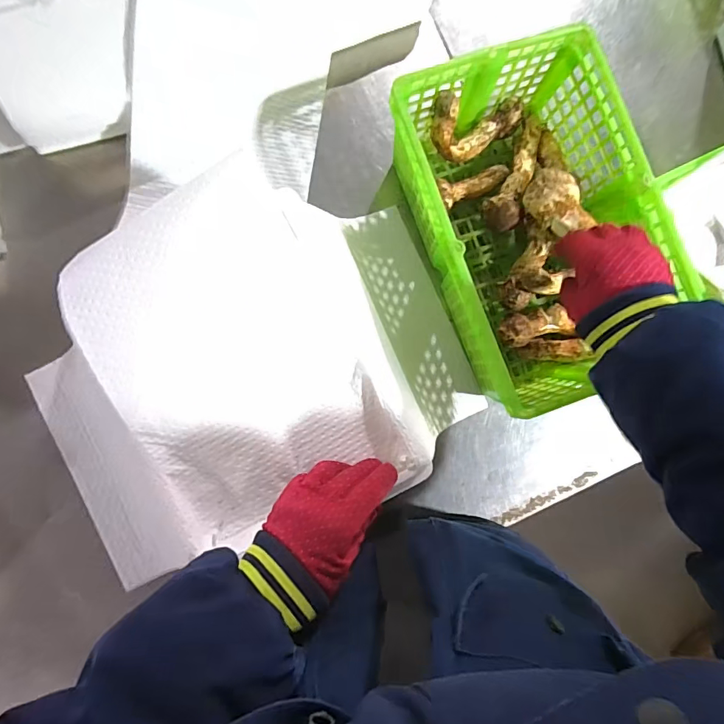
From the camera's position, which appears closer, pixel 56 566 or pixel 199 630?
pixel 199 630

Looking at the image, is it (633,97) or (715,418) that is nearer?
(715,418)

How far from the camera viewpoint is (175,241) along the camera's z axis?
376 mm

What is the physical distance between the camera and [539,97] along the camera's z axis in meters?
0.509

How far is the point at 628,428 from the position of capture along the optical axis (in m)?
0.340

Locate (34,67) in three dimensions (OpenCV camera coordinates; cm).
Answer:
(-33.0, -29.6, 44.3)

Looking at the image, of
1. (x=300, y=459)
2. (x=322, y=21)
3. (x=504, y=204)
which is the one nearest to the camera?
(x=300, y=459)

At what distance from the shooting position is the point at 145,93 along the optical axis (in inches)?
18.45

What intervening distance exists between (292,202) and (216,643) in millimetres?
350

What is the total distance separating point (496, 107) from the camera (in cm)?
49.2

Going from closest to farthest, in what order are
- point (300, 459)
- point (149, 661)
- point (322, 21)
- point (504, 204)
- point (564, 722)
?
1. point (564, 722)
2. point (149, 661)
3. point (300, 459)
4. point (504, 204)
5. point (322, 21)

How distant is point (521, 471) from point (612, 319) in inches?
9.38

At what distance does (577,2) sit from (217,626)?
30.48 inches

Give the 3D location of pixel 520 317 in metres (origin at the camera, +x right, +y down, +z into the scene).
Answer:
(0.171, -0.048, 0.476)

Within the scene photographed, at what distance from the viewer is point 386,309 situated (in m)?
0.503

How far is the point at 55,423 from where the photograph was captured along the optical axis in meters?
0.494

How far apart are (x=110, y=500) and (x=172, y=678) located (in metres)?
0.293

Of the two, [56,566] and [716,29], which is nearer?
[56,566]

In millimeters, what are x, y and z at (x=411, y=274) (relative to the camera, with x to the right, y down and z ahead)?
(59, -104, 525)

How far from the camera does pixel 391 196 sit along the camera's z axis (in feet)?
1.750

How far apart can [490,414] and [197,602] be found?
1.198ft

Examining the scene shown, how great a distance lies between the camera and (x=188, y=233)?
377 mm

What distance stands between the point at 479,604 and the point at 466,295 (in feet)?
0.842
